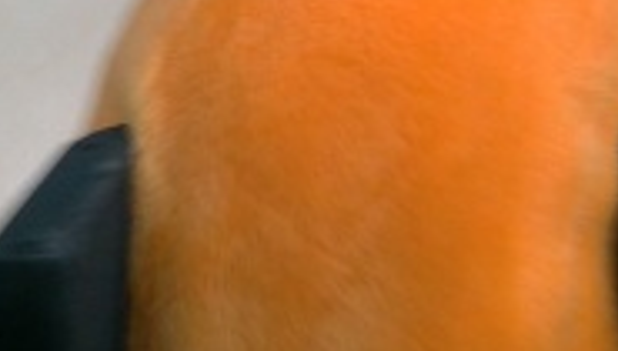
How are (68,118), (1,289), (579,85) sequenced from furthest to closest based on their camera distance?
(68,118) → (579,85) → (1,289)

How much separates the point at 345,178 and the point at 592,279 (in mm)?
29

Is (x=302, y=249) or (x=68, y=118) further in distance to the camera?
(x=68, y=118)

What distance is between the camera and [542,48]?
9.7 centimetres

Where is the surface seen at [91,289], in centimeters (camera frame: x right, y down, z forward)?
(-2.2, 1.1, 7.3)

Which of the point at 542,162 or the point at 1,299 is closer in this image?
the point at 1,299

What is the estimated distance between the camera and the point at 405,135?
0.08 meters

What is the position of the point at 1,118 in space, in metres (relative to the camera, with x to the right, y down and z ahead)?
(-0.094, -0.017, 0.218)

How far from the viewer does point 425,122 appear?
0.09 m

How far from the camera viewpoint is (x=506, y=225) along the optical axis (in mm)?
90

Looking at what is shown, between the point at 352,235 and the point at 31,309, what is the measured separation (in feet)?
0.10

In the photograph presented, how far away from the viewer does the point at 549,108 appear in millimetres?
93

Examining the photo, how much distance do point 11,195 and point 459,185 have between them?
15.6 cm

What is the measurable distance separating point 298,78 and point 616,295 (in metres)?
0.05

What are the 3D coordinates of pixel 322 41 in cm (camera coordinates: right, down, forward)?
(0.2, -1.8, 9.7)

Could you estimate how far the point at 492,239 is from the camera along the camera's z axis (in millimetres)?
87

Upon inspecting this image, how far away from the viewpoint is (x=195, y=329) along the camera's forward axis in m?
0.08

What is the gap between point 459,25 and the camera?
9.7 centimetres

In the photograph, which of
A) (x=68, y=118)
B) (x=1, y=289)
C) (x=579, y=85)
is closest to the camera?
(x=1, y=289)

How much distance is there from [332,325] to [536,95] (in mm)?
42

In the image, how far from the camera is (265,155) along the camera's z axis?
0.263 ft
